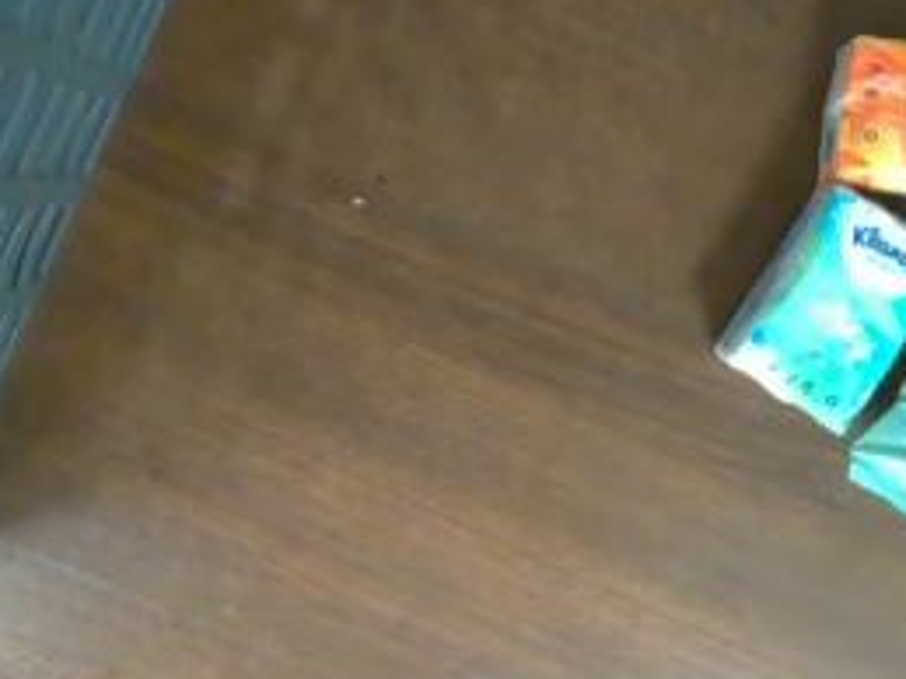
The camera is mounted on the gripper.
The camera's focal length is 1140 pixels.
the crinkled packet at (820, 330) grasp width	5.2 centimeters.
sensor-to-crinkled packet at (820, 330) distance	39.1 centimeters.
